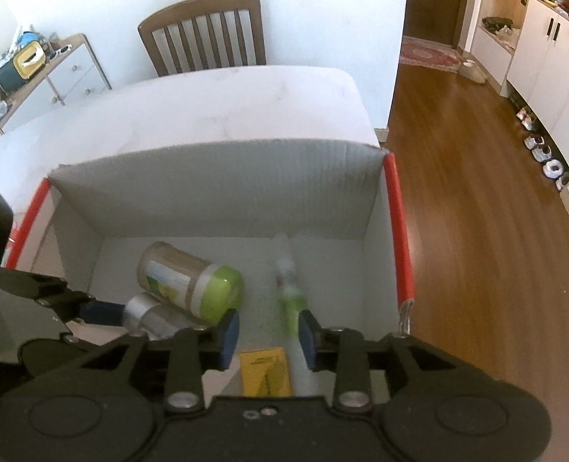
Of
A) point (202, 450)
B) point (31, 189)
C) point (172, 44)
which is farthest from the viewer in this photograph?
point (172, 44)

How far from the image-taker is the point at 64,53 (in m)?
0.726

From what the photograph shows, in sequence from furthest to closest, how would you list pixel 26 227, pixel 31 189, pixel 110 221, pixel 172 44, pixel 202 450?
pixel 172 44 → pixel 31 189 → pixel 110 221 → pixel 26 227 → pixel 202 450

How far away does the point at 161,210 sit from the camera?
0.229m

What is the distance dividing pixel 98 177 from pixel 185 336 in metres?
0.175

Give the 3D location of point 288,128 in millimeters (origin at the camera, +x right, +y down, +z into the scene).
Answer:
(6, -125, 337)

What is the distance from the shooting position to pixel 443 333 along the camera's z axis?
86.4cm

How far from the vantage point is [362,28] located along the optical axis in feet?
2.803

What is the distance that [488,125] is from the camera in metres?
1.433

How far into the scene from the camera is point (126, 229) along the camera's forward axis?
255 mm

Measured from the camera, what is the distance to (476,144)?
4.395 feet

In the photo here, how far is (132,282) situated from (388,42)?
1157mm

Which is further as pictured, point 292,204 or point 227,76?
point 227,76

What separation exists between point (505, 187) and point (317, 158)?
1.529 metres

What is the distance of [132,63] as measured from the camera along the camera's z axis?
0.971m

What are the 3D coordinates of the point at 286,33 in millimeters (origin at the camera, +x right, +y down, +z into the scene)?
(17, -745, 901)

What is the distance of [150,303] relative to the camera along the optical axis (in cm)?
19.4

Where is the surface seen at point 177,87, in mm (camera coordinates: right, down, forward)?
(-175, -243, 417)

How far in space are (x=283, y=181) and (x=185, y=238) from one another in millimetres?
121

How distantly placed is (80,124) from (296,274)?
1.602 ft

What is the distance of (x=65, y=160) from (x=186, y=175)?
0.342 metres

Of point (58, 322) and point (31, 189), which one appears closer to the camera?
point (58, 322)

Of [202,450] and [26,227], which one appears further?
[26,227]
